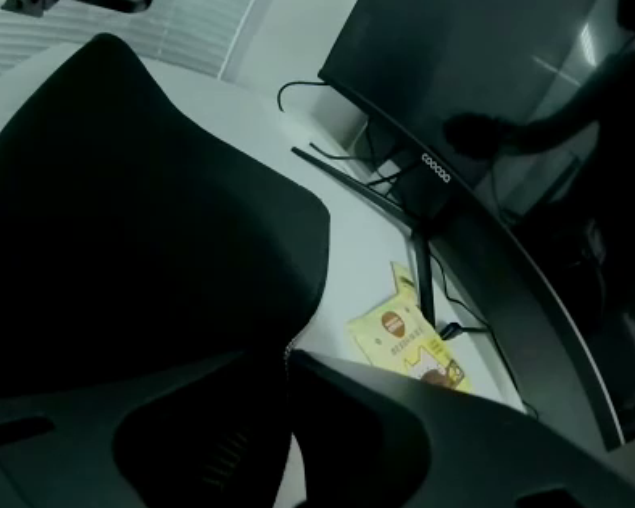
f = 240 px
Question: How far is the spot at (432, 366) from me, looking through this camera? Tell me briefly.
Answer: The camera depth at the spot at (432, 366) is 7.0 inches.

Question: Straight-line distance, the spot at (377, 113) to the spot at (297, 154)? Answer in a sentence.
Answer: Between the spot at (377, 113) and the spot at (297, 154), the distance is 5.1 inches.

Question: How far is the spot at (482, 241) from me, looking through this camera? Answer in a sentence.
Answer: Measured from the camera, the spot at (482, 241) is 11.6 inches away.

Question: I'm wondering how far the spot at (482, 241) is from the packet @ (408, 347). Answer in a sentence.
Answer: The spot at (482, 241) lies at a distance from the packet @ (408, 347) of about 7.9 inches.

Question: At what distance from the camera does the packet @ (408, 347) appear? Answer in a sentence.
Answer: In this image, the depth of the packet @ (408, 347) is roughly 7.3 inches.

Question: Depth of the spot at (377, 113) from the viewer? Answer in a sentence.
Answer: Seen from the camera, the spot at (377, 113) lies at a depth of 12.2 inches.

